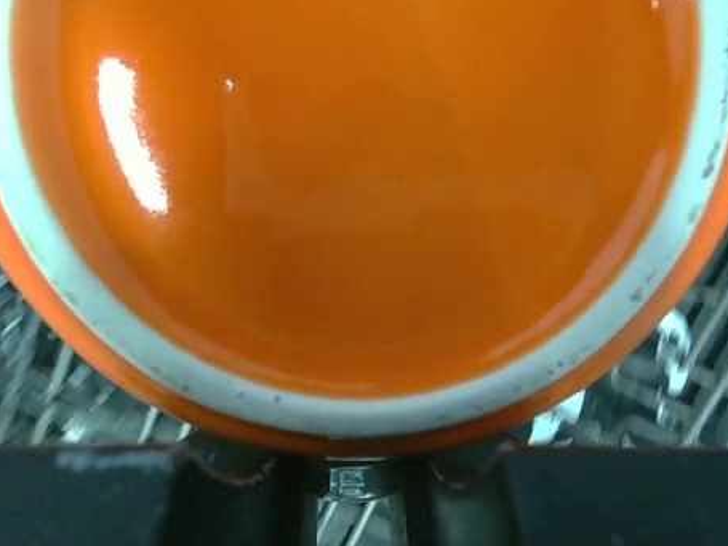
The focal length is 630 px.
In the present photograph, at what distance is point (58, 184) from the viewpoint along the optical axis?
0.252 feet

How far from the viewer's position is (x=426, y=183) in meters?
0.082

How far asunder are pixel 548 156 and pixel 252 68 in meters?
0.040

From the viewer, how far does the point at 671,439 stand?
254mm

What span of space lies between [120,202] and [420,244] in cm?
4.0

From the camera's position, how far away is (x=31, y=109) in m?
0.074

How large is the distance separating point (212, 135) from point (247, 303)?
2.3 centimetres

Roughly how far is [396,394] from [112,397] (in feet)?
0.727

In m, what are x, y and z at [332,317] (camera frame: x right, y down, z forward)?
(-0.004, 0.006, 0.084)

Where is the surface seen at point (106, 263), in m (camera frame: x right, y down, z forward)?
(-0.033, -0.001, 0.079)

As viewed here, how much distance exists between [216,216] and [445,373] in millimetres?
37

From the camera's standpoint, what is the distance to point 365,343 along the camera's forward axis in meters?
0.084

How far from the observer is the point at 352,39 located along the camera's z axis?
0.256 ft

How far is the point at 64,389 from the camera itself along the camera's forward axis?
0.269m

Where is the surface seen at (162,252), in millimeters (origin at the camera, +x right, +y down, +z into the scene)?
(-27, -3, 83)

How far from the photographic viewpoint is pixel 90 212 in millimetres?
80

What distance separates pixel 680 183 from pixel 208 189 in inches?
2.36

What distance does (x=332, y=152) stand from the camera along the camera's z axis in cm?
8.2
